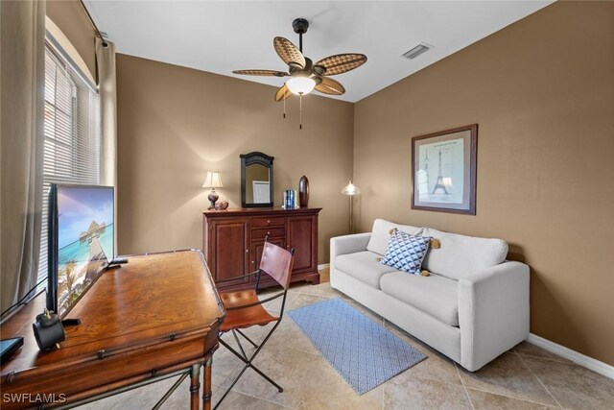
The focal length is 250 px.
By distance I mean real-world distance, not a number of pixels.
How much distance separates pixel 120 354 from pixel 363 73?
12.1 ft

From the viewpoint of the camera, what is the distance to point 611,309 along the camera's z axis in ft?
6.24

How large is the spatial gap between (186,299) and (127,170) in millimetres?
2548

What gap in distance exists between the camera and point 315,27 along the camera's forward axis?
247cm

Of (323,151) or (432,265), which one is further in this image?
(323,151)

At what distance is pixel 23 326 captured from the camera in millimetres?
961

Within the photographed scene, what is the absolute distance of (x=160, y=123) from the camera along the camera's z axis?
3.19 meters

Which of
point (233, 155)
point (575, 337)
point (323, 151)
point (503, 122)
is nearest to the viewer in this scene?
point (575, 337)

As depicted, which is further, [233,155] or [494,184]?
[233,155]

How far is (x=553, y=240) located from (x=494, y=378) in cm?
126

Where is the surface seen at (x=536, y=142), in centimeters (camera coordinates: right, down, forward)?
(206, -56, 229)

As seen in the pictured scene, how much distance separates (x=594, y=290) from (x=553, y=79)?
5.74 ft

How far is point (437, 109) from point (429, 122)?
0.56ft

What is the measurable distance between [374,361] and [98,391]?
5.95ft

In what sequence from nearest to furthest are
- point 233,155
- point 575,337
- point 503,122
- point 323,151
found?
point 575,337 < point 503,122 < point 233,155 < point 323,151

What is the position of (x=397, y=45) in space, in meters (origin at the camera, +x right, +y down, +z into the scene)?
(0.99, -1.74, 2.78)

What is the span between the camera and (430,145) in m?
3.20

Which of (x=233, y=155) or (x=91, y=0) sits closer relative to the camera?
(x=91, y=0)

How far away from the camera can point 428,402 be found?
5.41ft

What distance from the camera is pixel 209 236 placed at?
9.91 feet

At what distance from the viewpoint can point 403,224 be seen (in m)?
3.63

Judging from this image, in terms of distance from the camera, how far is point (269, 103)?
3832 mm

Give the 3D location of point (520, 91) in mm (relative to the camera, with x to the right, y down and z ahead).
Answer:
(1994, -1057, 2381)
